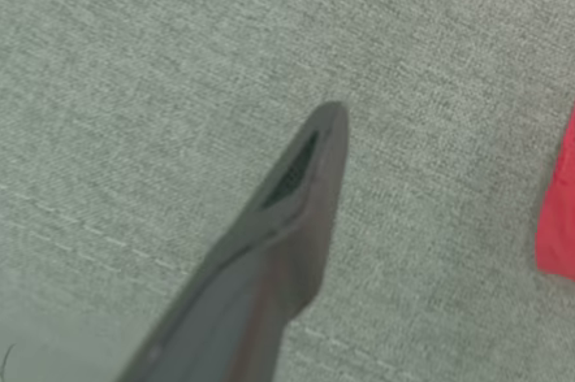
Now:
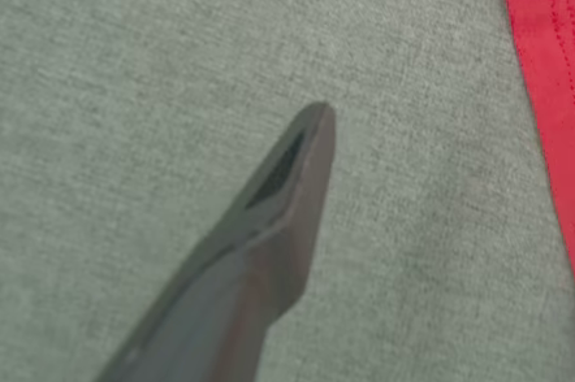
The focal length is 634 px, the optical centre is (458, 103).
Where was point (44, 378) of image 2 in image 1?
[403, 342]
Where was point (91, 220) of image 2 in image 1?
[444, 204]
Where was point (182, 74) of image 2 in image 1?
[522, 75]
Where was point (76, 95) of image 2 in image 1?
[432, 87]
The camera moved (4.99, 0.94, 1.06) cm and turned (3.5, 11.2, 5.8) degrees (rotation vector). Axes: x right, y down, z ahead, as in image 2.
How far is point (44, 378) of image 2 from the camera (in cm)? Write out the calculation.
Same point in image 1: (403, 342)
Lens distortion: too large to triangulate
Depth by eye ~ 12.4 cm
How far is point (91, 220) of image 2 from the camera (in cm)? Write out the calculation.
Same point in image 1: (444, 204)
Lens distortion: too large to triangulate
Depth by eye ~ 13.5 cm
